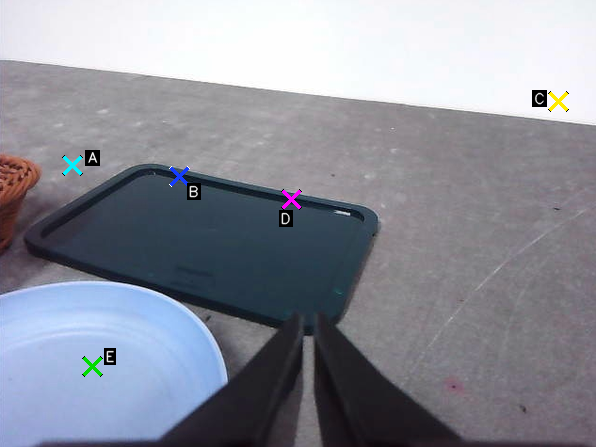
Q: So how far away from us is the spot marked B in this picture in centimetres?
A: 45 cm
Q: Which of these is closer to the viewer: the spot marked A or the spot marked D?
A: the spot marked D
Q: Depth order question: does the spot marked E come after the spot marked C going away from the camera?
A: no
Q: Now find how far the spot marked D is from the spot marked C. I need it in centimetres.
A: 48 cm
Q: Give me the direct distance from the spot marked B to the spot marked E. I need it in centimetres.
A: 23 cm
